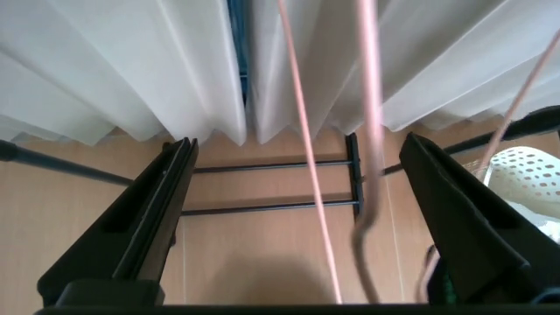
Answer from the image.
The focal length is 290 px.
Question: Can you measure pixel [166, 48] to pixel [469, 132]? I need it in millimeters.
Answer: 1305

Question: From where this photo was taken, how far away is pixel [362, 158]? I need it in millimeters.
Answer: 1203

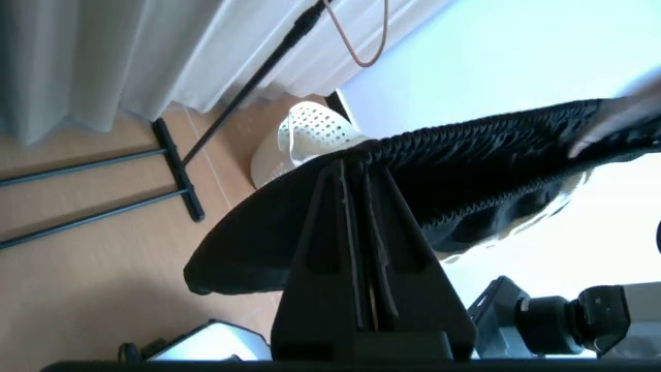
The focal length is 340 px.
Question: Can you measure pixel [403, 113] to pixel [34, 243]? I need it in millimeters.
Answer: 1472

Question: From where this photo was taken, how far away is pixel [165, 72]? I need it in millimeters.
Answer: 1039

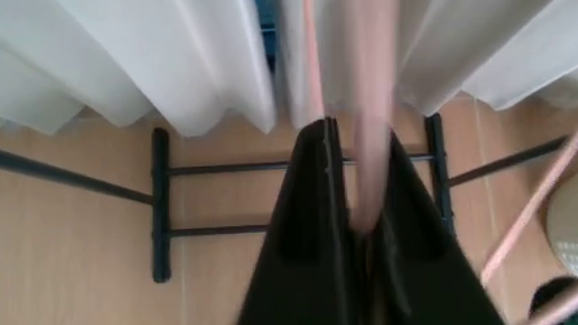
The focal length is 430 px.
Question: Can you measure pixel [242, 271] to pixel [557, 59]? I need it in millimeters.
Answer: 891

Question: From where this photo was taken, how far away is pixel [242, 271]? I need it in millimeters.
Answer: 1148

